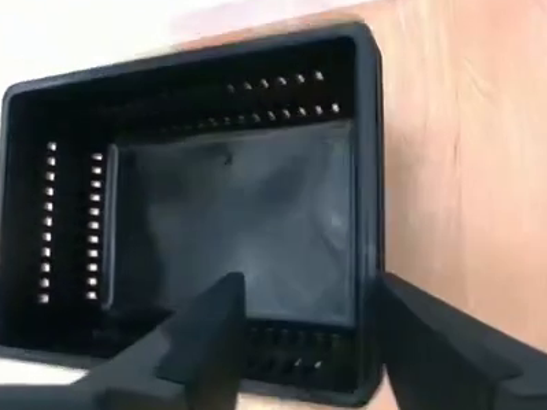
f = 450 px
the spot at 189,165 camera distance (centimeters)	21.3
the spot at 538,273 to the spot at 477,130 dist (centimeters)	6.1
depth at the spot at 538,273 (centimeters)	16.9
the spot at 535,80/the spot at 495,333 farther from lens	spot at 535,80
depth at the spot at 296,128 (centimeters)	19.5
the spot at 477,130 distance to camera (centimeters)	18.3
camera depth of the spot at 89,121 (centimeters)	20.2
